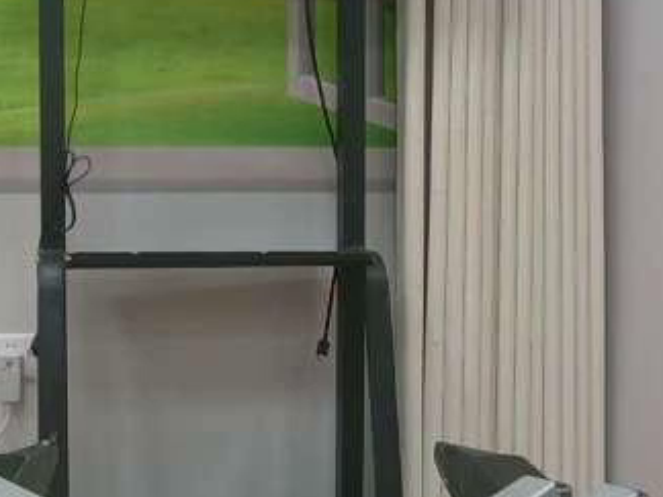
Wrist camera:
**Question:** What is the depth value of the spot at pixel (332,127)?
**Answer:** Approx. 154.4 centimeters.

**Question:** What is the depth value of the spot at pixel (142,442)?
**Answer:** Approx. 147.1 centimeters.

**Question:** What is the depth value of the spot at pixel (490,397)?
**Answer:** Approx. 148.5 centimeters.

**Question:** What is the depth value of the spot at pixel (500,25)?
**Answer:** Approx. 147.1 centimeters.

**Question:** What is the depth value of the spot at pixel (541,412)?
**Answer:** Approx. 150.1 centimeters.

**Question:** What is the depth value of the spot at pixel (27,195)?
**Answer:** Approx. 140.2 centimeters.

